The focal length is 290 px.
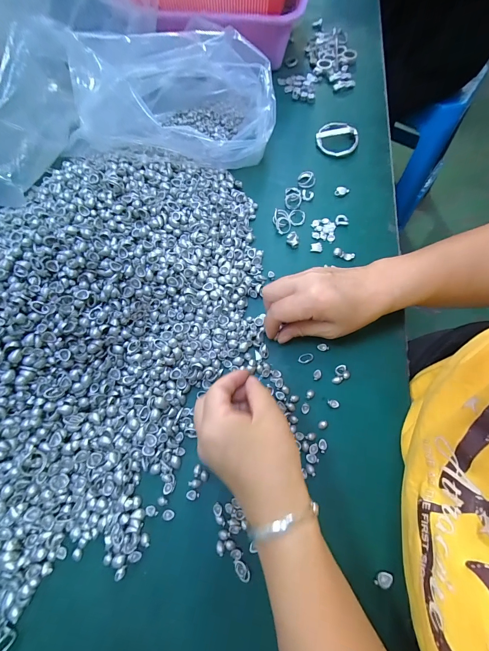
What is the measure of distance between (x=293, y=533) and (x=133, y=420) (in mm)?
170

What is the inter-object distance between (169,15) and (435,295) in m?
0.51

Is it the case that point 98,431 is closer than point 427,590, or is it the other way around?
point 427,590

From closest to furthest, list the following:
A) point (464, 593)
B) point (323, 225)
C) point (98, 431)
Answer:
point (464, 593), point (98, 431), point (323, 225)

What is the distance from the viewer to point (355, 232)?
1.191 ft

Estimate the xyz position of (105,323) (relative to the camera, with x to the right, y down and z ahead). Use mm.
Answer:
(-142, -2, 293)

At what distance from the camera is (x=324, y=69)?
46.8 centimetres

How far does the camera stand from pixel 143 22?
412 mm

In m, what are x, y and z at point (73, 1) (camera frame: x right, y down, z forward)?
(-0.246, -0.465, 0.412)

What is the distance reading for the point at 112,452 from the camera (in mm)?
264

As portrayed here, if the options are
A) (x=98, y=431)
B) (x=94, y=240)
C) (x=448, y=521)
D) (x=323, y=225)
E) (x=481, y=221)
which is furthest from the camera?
(x=481, y=221)

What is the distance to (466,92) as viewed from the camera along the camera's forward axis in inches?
29.51

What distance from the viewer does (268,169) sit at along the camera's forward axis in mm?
408

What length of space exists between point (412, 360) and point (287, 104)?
17.22 inches

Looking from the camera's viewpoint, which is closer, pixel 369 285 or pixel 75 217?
pixel 369 285

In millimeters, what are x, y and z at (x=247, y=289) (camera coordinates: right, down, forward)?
(4, -42, 332)

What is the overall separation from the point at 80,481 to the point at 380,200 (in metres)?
0.47

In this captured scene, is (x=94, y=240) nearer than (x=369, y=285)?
No

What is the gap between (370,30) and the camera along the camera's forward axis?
0.49 meters

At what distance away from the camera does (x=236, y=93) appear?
40.5 cm

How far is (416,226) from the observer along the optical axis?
3.821ft

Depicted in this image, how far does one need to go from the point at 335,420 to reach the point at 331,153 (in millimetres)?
366

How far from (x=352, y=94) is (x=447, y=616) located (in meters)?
0.60
